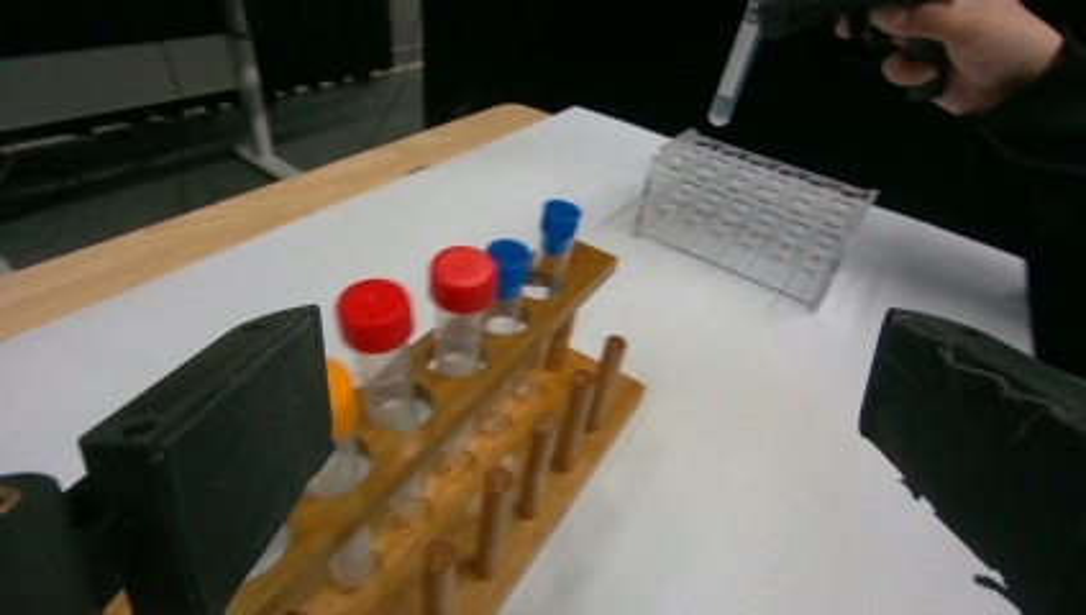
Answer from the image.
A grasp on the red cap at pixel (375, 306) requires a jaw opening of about 2 centimetres.
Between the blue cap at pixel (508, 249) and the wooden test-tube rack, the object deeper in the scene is the blue cap.
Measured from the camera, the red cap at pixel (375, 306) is 15 centimetres away.
